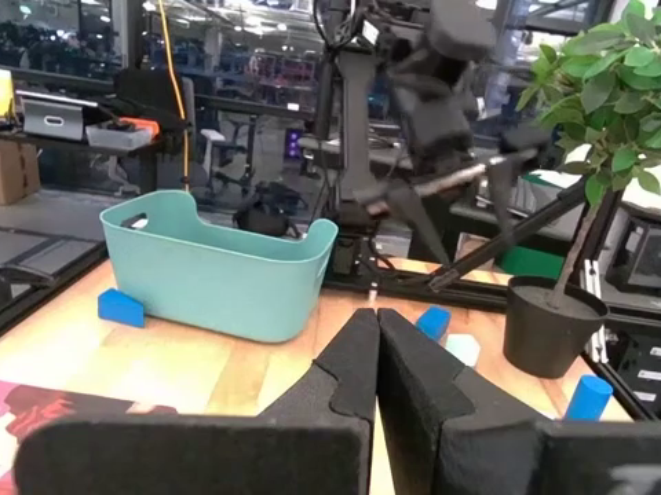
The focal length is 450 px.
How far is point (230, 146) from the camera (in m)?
3.390
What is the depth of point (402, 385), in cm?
7.5
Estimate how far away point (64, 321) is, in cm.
51.5
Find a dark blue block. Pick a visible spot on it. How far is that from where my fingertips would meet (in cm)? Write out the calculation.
Where the fingertips would meet: at (375, 329), depth ≈ 11.0 cm
Dark blue block: at (120, 310), depth ≈ 52.3 cm
Forward = object depth - fingertip depth = 52.3 - 11.0 = 41.3 cm
Right of the fingertips ≈ -26.3 cm
Down from the fingertips ≈ 5.0 cm
Distance = sqrt(forward^2 + right^2 + down^2) = sqrt(41.3^2 + (-26.3)^2 + 5.0^2) = 49.2 cm
